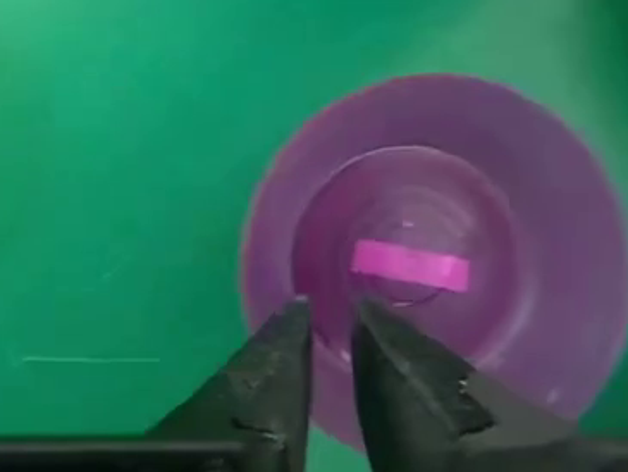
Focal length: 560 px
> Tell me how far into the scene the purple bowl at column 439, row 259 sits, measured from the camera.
The range from the camera to the purple bowl at column 439, row 259 is 205mm.
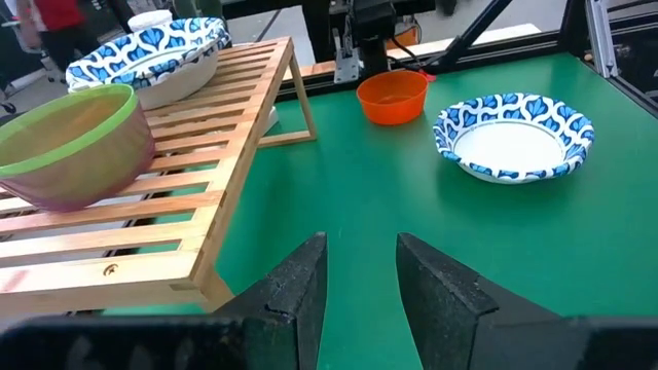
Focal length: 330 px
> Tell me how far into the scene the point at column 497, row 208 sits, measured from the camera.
The range from the camera to the point at column 497, row 208 is 386mm.
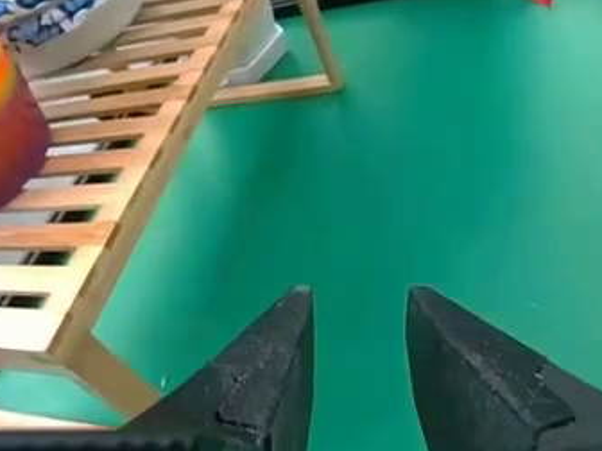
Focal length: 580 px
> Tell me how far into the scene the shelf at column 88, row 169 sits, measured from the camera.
The range from the camera to the shelf at column 88, row 169 is 328mm.
